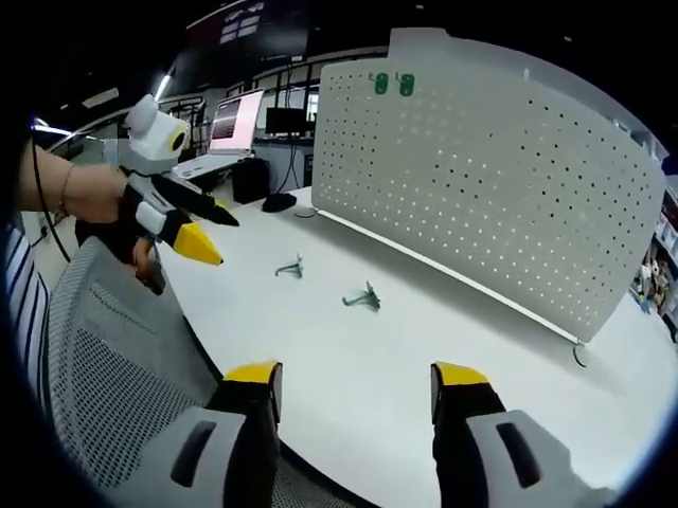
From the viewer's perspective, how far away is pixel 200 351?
209 mm

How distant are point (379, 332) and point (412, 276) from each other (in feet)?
0.46

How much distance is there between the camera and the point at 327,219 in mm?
524

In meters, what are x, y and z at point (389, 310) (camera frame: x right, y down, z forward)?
(0.052, 0.070, 0.302)

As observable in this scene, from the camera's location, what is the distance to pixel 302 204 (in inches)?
23.30

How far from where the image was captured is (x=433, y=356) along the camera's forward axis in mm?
241

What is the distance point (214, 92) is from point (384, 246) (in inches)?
224.65

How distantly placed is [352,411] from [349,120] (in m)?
0.48

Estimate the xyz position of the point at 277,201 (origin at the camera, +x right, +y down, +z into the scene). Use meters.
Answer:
(-0.198, -0.155, 0.558)

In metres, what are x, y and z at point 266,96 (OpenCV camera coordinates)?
(-1.964, -3.756, 3.866)

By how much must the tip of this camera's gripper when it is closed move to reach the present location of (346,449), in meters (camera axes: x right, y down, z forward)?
(-0.016, 0.113, 0.018)

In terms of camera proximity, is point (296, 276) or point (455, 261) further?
point (455, 261)

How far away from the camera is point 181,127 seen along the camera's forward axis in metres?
0.15

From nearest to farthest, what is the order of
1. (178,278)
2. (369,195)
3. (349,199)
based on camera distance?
(178,278)
(369,195)
(349,199)

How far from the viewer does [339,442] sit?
151 mm

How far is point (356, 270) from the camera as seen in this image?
37.0 cm

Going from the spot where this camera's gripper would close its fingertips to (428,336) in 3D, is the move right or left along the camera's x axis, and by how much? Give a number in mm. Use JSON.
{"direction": "right", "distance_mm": 88}

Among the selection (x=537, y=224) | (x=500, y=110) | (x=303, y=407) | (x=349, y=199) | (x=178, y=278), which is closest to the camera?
(x=303, y=407)

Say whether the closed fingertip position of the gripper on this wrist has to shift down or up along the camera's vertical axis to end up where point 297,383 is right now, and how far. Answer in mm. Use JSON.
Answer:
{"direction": "down", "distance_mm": 71}

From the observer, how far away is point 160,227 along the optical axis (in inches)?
5.56

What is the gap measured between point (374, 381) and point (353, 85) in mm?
495

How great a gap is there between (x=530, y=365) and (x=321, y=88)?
65.0 centimetres

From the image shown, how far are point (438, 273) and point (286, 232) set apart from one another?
1.025 ft

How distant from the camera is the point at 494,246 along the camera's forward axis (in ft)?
1.03

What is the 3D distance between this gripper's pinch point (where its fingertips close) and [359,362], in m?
0.12

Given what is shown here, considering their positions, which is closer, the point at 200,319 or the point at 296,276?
the point at 200,319
